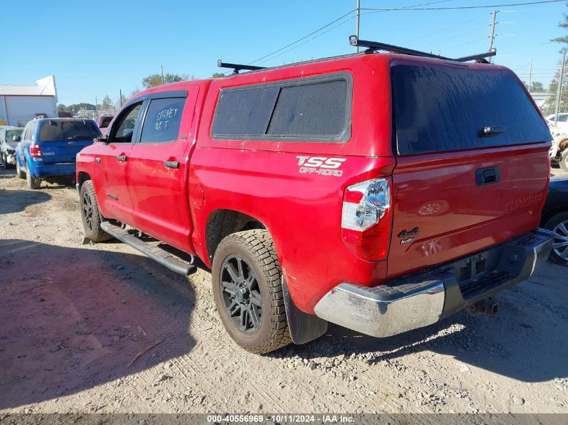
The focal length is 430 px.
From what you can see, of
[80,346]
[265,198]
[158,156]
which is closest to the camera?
[265,198]

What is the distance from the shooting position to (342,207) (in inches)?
93.7

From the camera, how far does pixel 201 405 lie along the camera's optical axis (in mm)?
2762

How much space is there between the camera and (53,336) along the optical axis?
3598 millimetres

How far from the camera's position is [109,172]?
5.20 metres

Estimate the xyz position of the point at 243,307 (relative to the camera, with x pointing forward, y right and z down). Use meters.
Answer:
(3.36, -0.31, 0.74)

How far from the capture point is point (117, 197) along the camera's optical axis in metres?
5.13

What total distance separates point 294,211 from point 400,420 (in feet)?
4.65

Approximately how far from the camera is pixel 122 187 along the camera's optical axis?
194 inches

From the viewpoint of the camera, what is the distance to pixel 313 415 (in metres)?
2.67

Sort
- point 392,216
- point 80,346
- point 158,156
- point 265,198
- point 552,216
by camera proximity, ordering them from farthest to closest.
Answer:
point 552,216
point 158,156
point 80,346
point 265,198
point 392,216

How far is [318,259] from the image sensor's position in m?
2.58

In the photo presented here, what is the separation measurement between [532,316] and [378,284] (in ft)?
7.44

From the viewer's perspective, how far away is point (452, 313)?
8.66 feet

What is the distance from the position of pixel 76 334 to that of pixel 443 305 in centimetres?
294

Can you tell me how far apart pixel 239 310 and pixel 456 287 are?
5.62ft

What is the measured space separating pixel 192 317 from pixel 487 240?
254 centimetres

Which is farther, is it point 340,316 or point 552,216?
point 552,216

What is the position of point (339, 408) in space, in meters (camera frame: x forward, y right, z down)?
(2.72, 0.35, 1.23)

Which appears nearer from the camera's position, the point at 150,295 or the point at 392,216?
the point at 392,216

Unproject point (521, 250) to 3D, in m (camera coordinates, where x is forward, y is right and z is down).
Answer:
(3.07, 1.68, 0.27)

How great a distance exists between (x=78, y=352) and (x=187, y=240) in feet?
4.06

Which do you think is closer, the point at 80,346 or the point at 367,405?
the point at 367,405
